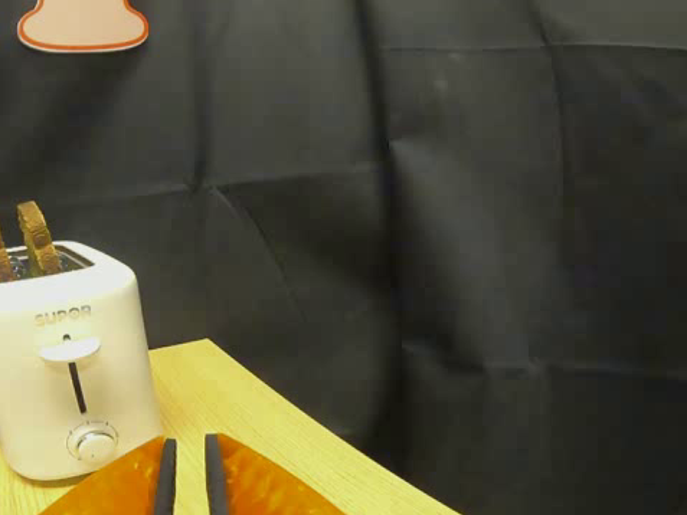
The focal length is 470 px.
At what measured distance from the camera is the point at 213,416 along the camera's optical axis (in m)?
0.369

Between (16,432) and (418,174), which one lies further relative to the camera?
(418,174)

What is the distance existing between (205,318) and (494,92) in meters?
0.452

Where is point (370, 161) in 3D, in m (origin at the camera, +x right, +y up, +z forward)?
(0.034, 0.118, 0.506)

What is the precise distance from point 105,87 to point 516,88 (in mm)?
439

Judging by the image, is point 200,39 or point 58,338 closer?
point 58,338

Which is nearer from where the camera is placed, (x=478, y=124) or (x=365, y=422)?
(x=478, y=124)

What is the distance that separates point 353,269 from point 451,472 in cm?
30.5

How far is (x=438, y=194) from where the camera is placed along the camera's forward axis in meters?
0.466

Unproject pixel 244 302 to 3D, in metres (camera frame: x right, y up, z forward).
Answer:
(-0.123, -0.065, 0.567)

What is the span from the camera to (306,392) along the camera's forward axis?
1.943ft

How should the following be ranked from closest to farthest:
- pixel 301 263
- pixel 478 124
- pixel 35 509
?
pixel 35 509
pixel 478 124
pixel 301 263

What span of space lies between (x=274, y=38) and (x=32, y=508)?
1.941 feet

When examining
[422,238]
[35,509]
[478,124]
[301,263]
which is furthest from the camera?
[301,263]

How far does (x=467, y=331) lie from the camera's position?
0.469 m

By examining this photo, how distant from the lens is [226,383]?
44.0 centimetres

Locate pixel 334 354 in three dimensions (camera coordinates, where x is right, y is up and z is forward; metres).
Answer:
(-0.006, -0.137, 0.575)

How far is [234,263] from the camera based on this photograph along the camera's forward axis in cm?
55.7

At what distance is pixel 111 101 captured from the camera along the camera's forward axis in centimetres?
44.0

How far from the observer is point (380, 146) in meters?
0.499

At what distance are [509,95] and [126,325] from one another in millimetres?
414

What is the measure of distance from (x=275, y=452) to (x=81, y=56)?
487mm

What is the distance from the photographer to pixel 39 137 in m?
0.390
